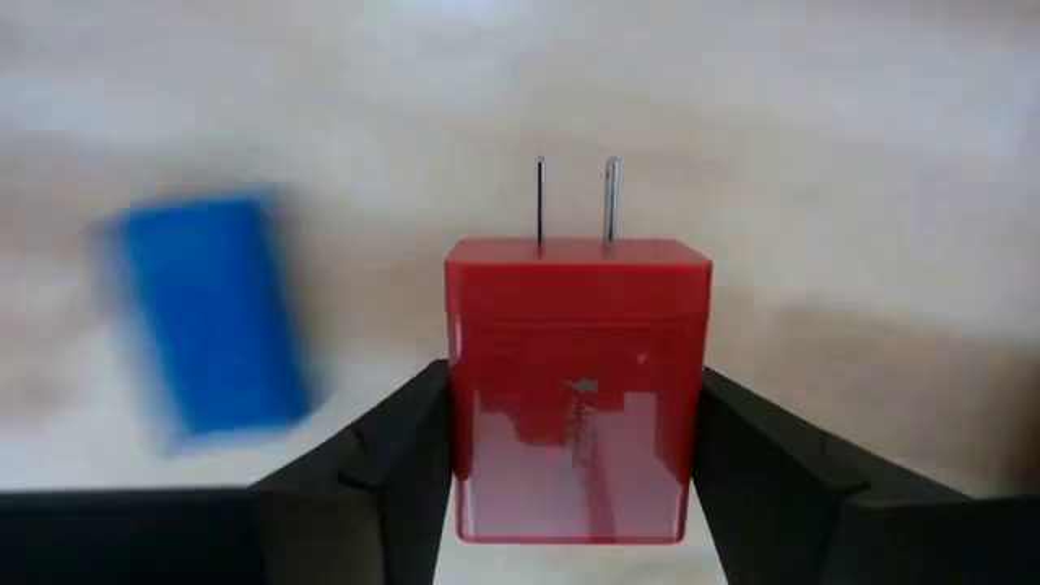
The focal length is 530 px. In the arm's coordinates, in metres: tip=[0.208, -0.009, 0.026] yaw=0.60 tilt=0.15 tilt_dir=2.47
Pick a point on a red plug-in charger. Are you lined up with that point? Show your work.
Red plug-in charger: at (579, 390)
Where the gripper would land: (571, 383)
Error right in the image ≈ 0.000 m
Error up in the image ≈ 0.007 m
Image right, in the arm's axes = (cos(yaw), sin(yaw)) = (cos(0.60), sin(0.60)) = (0.825, 0.565)
Image up, in the arm's axes = (-sin(yaw), cos(yaw)) = (-0.565, 0.825)
Move = error right × image right + error up × image up = 0.000 × (0.825, 0.565) + 0.007 × (-0.565, 0.825) = (-0.004, 0.006) m
New position = tip + move = (0.208, -0.009) + (-0.004, 0.006) = (0.204, -0.003) m
Distance to move = √((-0.004)² + 0.006²) = 0.007 m
Lined up (within 0.02 m)? 0.007 < 0.02, so yes
